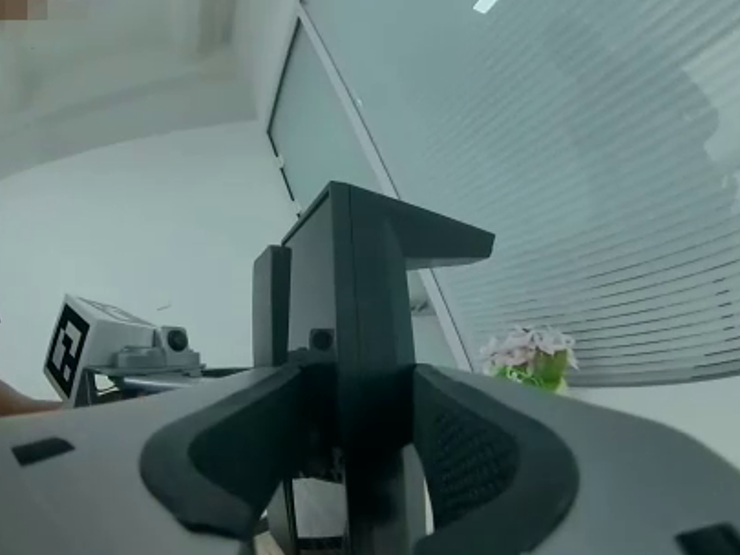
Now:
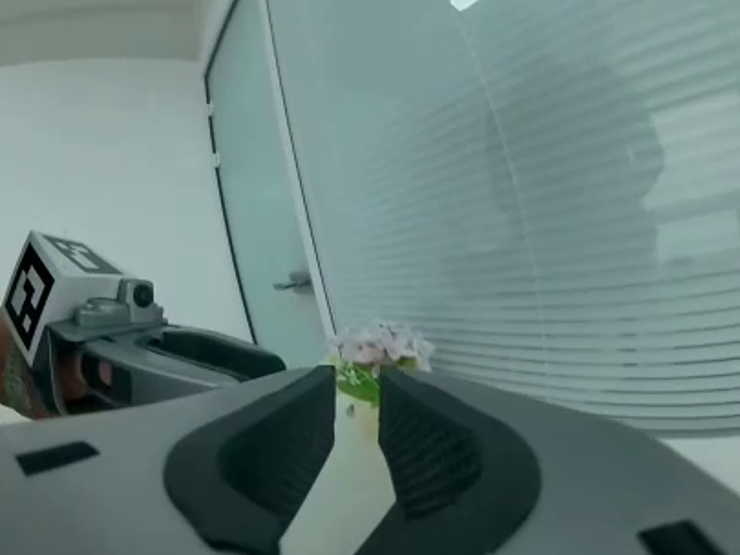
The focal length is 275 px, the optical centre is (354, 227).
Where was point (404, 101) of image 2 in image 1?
[503, 128]
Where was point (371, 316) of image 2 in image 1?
[500, 323]
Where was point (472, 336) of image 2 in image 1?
[601, 322]
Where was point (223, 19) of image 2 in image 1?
[277, 75]
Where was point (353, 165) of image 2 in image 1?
[461, 191]
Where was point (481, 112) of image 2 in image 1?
[579, 129]
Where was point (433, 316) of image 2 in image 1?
[563, 312]
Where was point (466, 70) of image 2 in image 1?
[558, 95]
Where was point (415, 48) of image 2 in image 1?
[504, 80]
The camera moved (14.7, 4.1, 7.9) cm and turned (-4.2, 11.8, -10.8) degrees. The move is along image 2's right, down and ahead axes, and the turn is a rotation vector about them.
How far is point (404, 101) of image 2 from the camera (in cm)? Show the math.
In image 1: (503, 128)
Lens distortion: too large to triangulate
Depth by eye ≈ 48.3 cm
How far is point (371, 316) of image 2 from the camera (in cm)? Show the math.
In image 1: (500, 323)
Lens distortion: too large to triangulate
Depth by eye ≈ 64.8 cm
